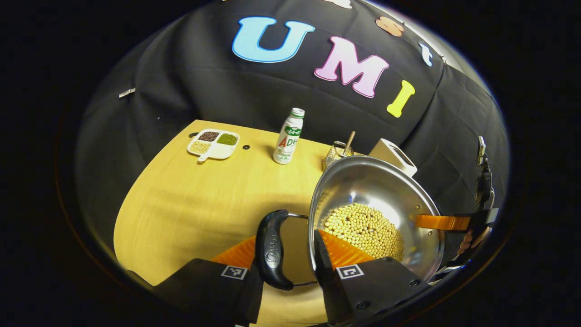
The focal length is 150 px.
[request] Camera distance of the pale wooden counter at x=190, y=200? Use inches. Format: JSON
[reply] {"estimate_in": 10.7}
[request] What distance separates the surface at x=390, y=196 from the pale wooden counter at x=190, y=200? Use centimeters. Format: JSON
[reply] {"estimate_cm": 42.8}
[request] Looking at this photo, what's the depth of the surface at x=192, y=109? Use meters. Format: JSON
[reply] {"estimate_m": 0.516}
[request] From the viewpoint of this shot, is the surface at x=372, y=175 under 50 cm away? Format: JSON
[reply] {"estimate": true}
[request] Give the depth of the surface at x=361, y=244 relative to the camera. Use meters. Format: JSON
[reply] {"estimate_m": 0.168}
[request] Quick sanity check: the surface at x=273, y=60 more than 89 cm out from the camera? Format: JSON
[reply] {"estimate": false}
